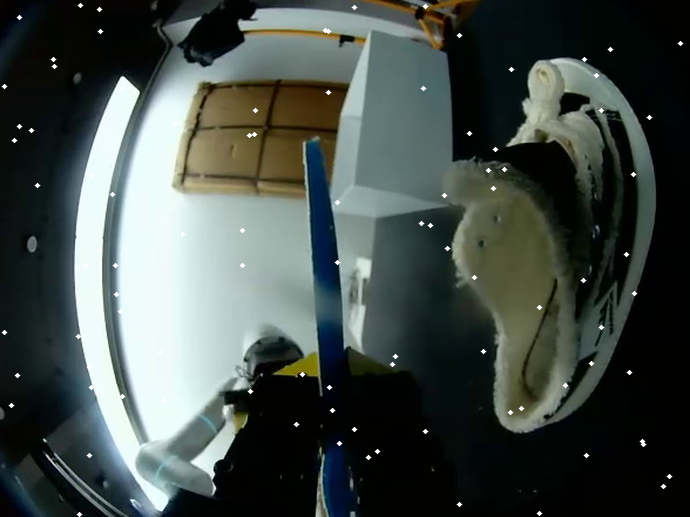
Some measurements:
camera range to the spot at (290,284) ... 5.0 feet.
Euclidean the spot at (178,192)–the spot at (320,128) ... 3.3 feet.
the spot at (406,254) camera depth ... 1.5 feet.
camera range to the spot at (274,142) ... 4.4 feet.
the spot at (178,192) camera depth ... 4.4 feet.
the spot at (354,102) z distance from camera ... 1.7 feet.
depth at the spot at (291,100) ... 4.4 feet.
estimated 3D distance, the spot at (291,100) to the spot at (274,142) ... 1.1 feet.
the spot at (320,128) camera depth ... 4.4 feet.
